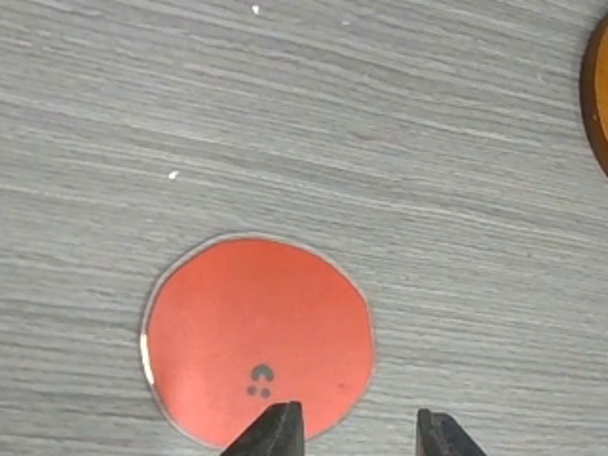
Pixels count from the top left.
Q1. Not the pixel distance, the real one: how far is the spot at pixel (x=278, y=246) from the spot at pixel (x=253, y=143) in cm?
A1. About 4 cm

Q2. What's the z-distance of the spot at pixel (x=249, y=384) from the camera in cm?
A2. About 30 cm

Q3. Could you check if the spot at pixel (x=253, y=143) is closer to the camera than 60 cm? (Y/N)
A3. Y

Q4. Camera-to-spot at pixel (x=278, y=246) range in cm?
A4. About 31 cm

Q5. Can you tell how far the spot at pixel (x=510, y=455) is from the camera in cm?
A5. About 33 cm

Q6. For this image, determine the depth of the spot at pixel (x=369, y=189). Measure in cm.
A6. About 33 cm

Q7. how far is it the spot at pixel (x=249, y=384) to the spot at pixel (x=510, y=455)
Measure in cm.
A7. About 12 cm

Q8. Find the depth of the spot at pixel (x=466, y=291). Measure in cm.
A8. About 33 cm

